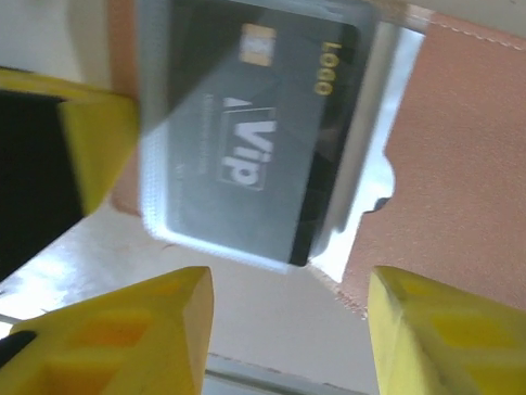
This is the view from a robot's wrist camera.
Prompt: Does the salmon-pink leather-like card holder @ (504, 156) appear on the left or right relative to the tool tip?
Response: right

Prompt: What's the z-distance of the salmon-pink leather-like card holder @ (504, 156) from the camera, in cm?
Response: 13.6

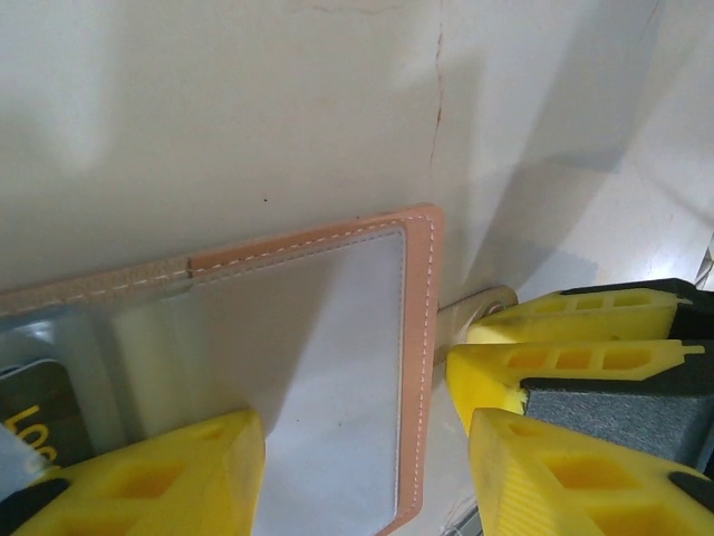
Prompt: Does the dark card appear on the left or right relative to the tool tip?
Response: left

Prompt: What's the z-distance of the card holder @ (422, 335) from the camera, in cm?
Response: 12.7

